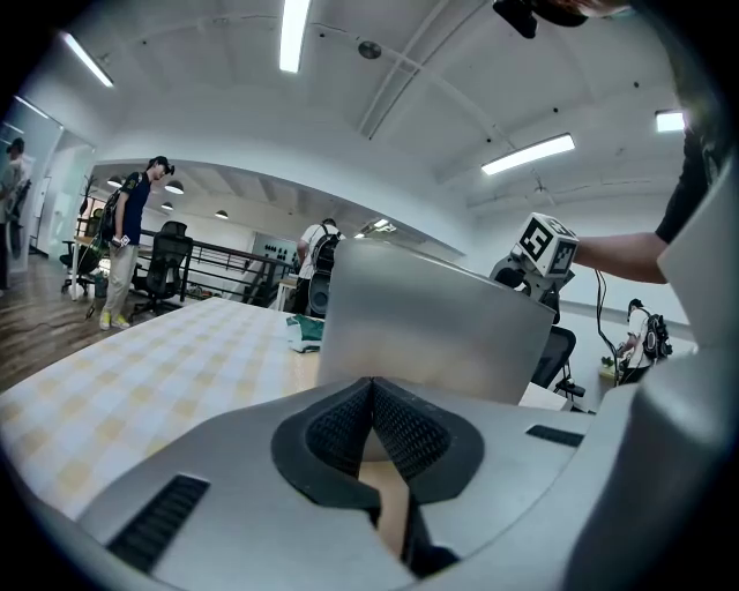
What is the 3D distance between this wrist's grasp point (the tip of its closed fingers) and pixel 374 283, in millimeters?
67

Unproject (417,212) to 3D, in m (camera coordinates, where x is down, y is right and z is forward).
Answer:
(-1.544, 0.893, 3.081)

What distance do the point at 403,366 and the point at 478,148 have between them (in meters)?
3.548

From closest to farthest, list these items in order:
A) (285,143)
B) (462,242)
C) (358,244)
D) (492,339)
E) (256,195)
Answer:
1. (358,244)
2. (492,339)
3. (285,143)
4. (462,242)
5. (256,195)

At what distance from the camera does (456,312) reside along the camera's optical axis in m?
0.148

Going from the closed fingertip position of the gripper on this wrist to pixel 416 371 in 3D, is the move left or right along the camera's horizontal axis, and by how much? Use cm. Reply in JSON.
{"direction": "right", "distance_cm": 3.3}

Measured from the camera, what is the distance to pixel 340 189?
8.296ft

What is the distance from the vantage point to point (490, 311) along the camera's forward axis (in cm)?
15.7

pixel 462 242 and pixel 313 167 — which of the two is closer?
pixel 313 167

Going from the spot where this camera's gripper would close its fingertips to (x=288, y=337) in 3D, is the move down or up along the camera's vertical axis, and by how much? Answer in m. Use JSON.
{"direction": "down", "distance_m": 0.062}

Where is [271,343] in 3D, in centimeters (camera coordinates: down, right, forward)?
(13.5, -26.8, 43.1)

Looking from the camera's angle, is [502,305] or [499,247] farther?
[499,247]

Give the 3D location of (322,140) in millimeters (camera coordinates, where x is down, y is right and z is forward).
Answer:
(-2526, -779, 2259)

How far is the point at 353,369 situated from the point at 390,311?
0.059 metres

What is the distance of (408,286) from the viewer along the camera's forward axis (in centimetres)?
13.8

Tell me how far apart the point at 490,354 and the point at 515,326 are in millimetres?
49

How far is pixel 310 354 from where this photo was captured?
43.4 cm

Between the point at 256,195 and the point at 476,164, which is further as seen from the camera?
the point at 256,195

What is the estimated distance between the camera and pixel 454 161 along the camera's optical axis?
8.382ft

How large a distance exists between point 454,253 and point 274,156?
399.7 cm

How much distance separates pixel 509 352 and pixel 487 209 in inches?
171.13

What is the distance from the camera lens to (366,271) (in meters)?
0.137

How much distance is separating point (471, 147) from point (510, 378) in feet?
11.443

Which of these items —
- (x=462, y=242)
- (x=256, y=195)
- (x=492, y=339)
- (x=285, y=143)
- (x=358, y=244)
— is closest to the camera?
(x=358, y=244)

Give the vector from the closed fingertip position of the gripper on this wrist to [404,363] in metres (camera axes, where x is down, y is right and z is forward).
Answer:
(0.006, 0.022, 0.034)

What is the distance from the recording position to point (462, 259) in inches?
150.06

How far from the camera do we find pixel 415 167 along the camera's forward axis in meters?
2.892
